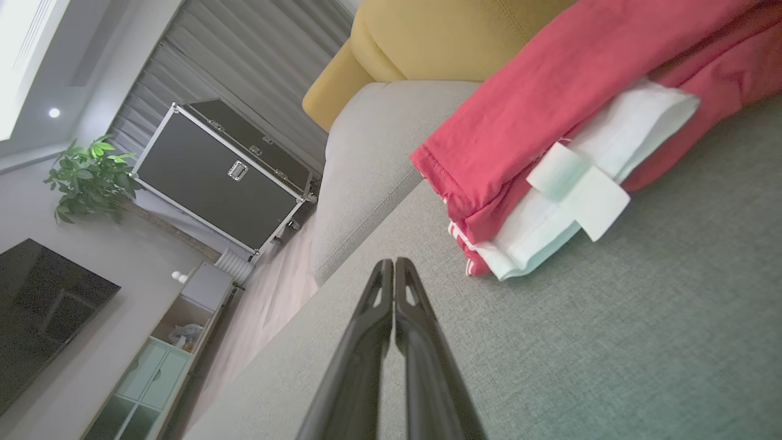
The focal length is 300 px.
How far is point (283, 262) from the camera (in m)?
2.48
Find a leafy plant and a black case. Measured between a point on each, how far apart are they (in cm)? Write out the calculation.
Leafy plant: at (91, 176), depth: about 246.6 cm
Black case: at (226, 176), depth: about 244.2 cm
Gap across the image: about 121.2 cm
Depth gap = 246.6 - 244.2 = 2.4 cm
Straight-line distance = sqrt(gap across the image^2 + depth gap^2) = sqrt(121.2^2 + 2.4^2) = 121.2 cm
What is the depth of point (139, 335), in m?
2.30
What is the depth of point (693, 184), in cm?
14.2
